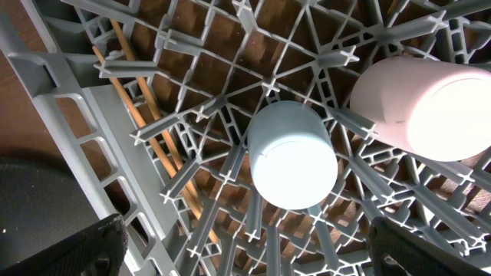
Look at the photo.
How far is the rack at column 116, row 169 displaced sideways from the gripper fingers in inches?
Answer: left: 4.6in
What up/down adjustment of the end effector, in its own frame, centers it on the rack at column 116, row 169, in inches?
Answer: down: 2.0in
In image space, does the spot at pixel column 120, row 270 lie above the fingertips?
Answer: no
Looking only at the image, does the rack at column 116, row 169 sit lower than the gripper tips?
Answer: no
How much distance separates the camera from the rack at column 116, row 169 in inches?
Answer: 8.9in
